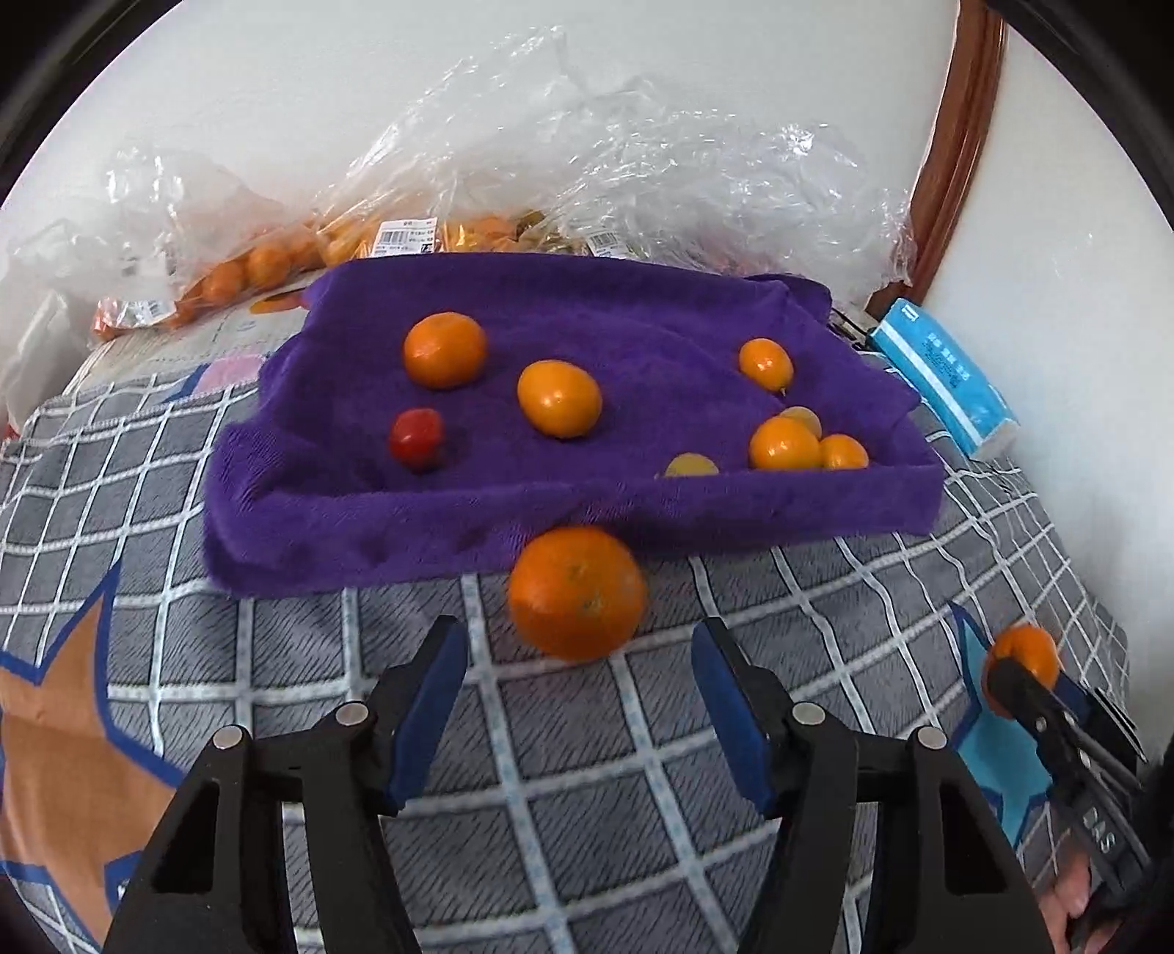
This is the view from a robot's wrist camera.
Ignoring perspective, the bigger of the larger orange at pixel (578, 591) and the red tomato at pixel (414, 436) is the larger orange.
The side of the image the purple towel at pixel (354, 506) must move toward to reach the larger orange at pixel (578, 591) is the right.
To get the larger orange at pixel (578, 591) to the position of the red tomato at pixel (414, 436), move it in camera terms 6 cm to the left, 5 cm up and 3 cm forward.
